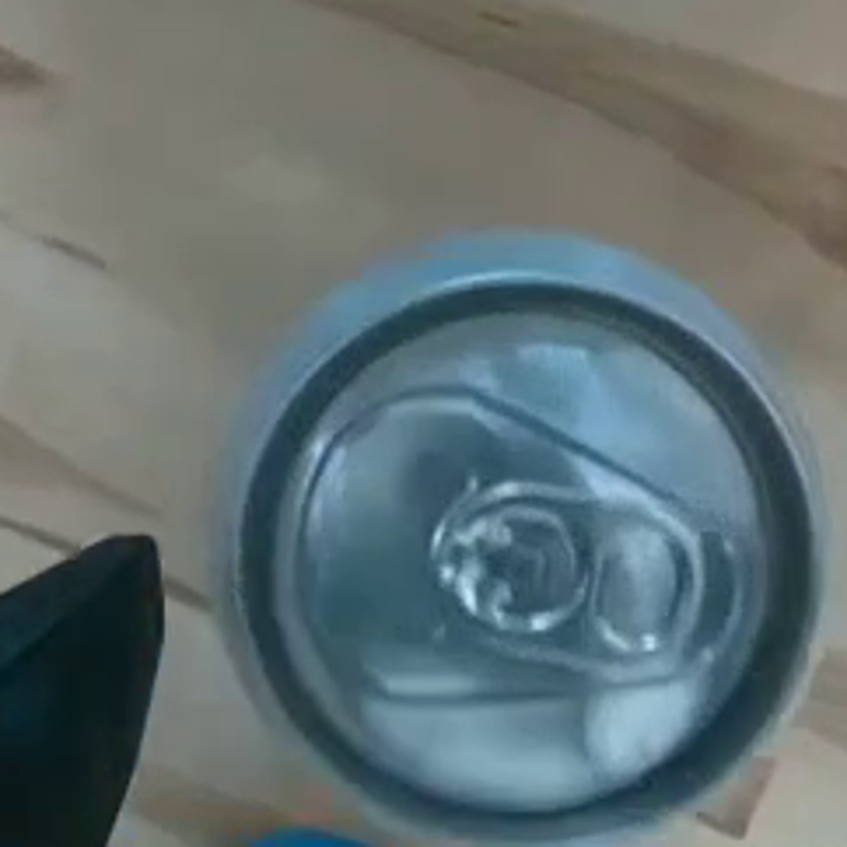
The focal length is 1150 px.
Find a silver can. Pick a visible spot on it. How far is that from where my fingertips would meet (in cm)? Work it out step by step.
Where the fingertips would meet: pixel (575, 595), depth ≈ 10.9 cm
Silver can: pixel (523, 526), depth ≈ 10.6 cm
Ahead = object depth - fingertip depth = 10.6 - 10.9 = -0.3 cm
Right of the fingertips ≈ -0.5 cm
Down from the fingertips ≈ -0.7 cm
Straight-line distance = √(ahead² + right² + down²) = √((-0.3)² + (-0.5)² + (-0.7)²) = 0.9 cm
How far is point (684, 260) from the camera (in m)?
0.226
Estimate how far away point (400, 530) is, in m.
0.106
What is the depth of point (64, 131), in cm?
22.6
